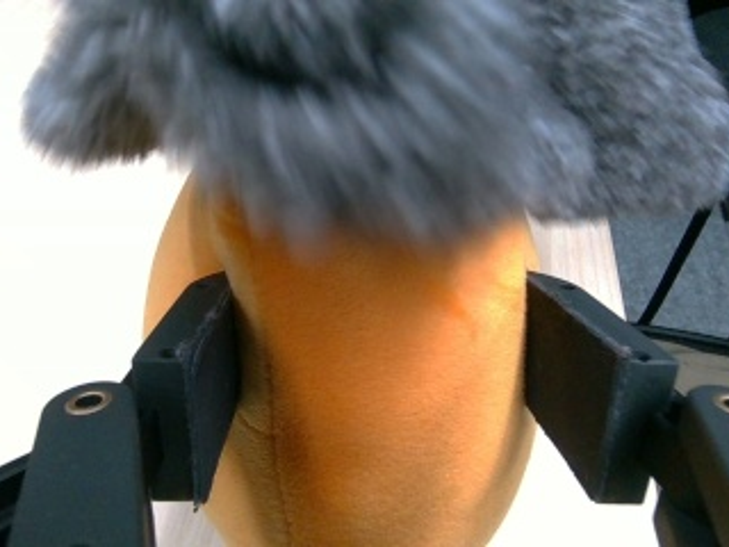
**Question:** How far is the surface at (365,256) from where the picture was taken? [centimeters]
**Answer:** Around 7.5 centimeters.

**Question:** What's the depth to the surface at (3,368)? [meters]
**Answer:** 0.203 meters.

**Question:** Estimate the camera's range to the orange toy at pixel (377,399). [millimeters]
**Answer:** 78 millimeters, roughly.

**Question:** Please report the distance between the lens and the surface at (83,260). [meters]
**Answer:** Approximately 0.240 meters.

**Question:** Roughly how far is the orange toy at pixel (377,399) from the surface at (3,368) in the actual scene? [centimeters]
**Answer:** That's roughly 20.3 centimeters.

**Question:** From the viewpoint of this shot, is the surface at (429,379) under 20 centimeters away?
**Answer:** Yes.

